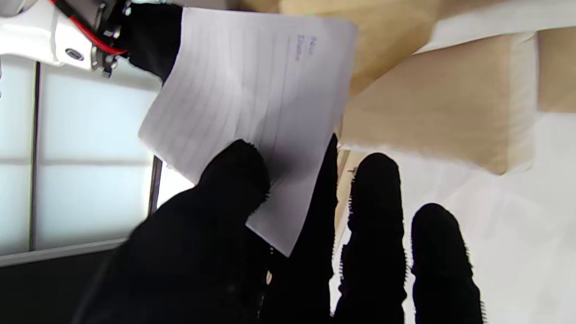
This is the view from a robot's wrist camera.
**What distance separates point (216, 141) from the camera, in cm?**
13.2 cm

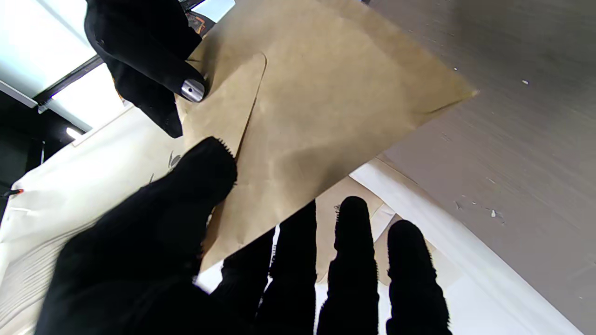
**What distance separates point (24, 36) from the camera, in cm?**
233.0 cm

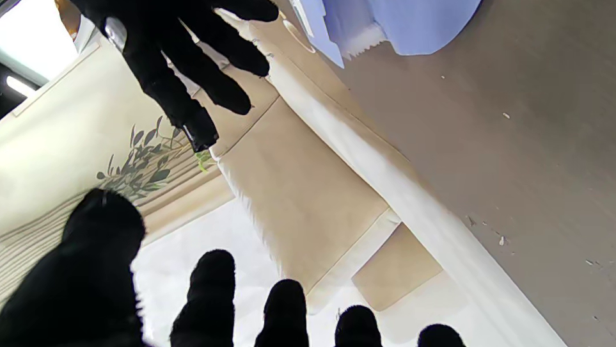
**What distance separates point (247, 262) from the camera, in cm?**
59.8 cm

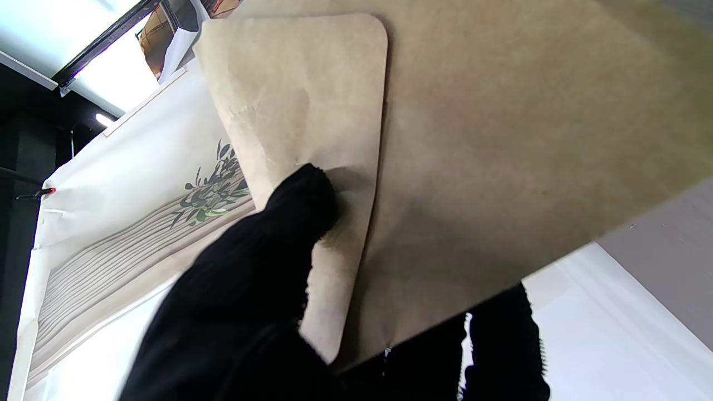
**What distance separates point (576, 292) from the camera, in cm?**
39.9 cm

